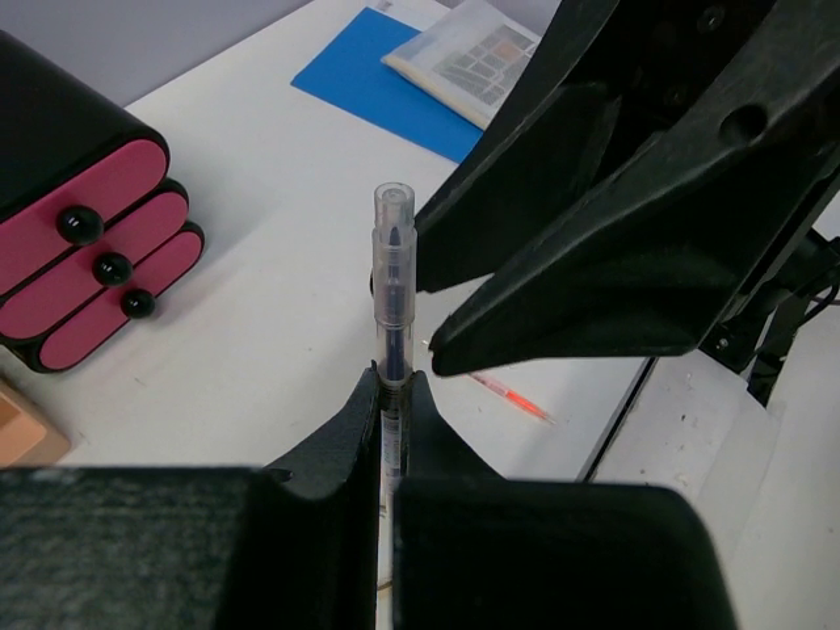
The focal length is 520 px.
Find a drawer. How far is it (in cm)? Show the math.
Position in the image: (85, 331)
Endpoints: (33, 368), (202, 240)
Apparent size = sqrt((202 - 33)^2 + (368 - 240)^2) = 212 px
Physical size ≈ 18.8 cm
Distance = focal length * physical size / apparent size = 520 * 18.8 / 212 = 46.1 cm
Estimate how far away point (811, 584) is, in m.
0.476
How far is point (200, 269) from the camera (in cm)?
55.0
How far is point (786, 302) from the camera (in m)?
0.615
